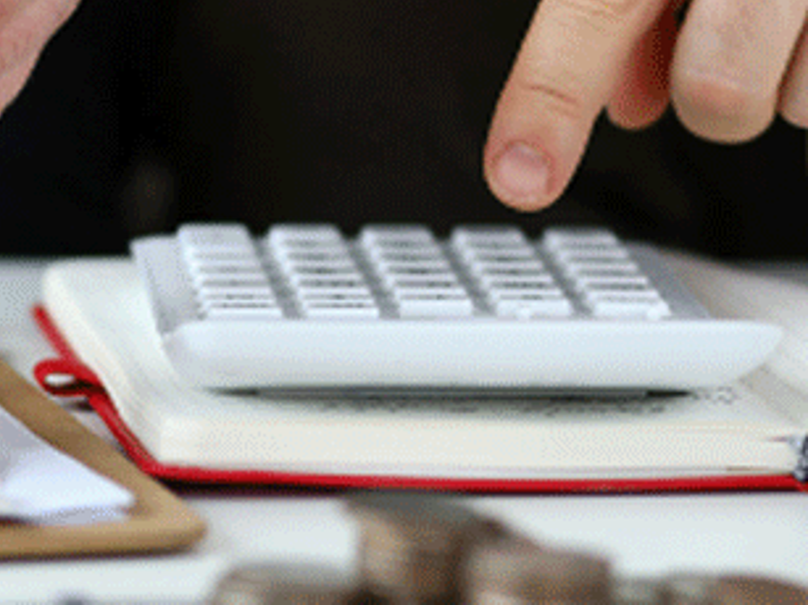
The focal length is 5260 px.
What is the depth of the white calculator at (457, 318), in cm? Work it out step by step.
Opposite edges: (155, 322), (776, 326)
Physical size ≈ 11.7 cm
Size in pixels = √((776 − 155)² + (326 − 322)²) = 621 px
Distance = focal length × physical size / size in pixels = 5260 × 11.7 / 621 = 99.1 cm
